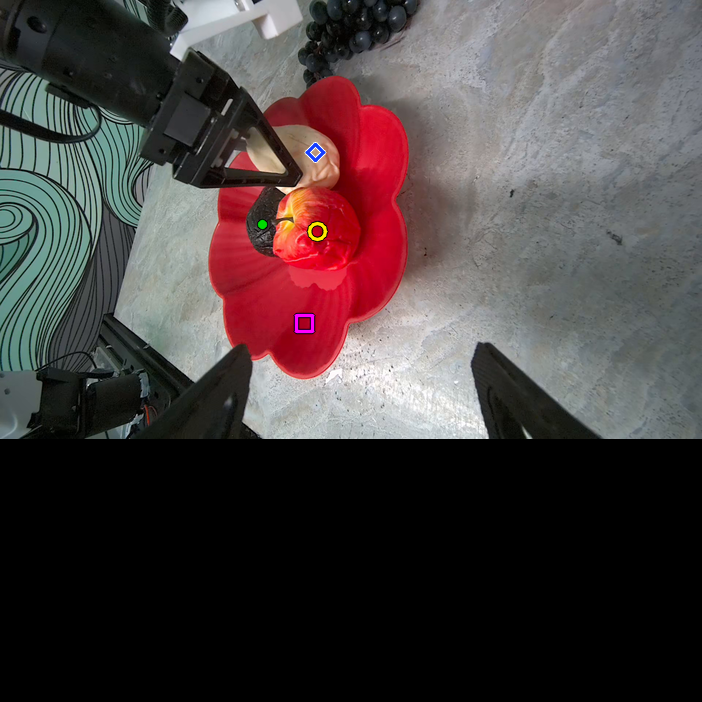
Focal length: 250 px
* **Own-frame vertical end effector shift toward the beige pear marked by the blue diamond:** up
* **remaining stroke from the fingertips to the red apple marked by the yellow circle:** 4.1 inches
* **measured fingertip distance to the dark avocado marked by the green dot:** 7.3 inches
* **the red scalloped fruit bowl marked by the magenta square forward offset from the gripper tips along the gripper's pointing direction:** 3.8 inches
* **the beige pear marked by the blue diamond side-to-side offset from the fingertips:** left by 1.5 inches
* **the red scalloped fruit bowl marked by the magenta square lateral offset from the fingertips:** left by 2.0 inches
